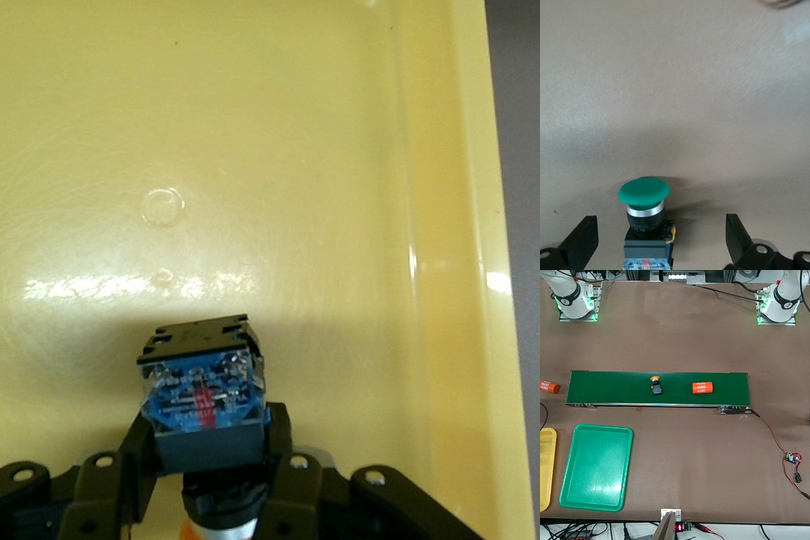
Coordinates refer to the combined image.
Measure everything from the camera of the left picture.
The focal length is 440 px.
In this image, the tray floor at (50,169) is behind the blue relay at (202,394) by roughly 4 cm.
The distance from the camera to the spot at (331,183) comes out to 19 cm.
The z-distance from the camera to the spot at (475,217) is 17 cm.
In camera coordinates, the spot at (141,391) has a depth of 17 cm.
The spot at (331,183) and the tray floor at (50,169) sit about 12 cm from each other.
